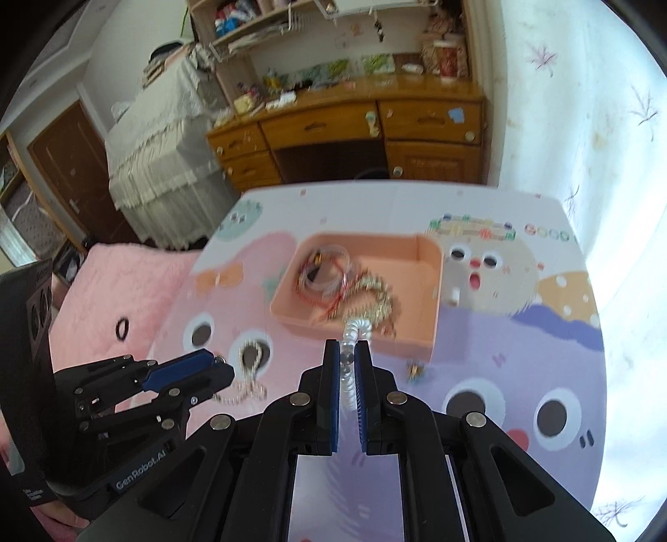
**Question:** What's the depth of the surface at (283, 80) in this frame, in m?
**Answer:** 1.073

**Question:** How much farther from the camera is the surface at (343, 246) than the surface at (446, 375), in m?
**Answer:** 0.098

**Question:** how far between the surface at (343, 246) and the surface at (294, 222)
In m, please.
**Answer:** 0.142

**Question:** depth of the surface at (226, 210)
In m, please.
**Answer:** 1.302

**Question:** Let me know whether the surface at (294, 222) is farther from the camera than 0.3m. Write 1 for yes and 0 for no.
**Answer:** 1

**Question:** How far apart are the surface at (323, 377) and the surface at (283, 80) in real space, point to point, in m?
**Answer:** 1.590

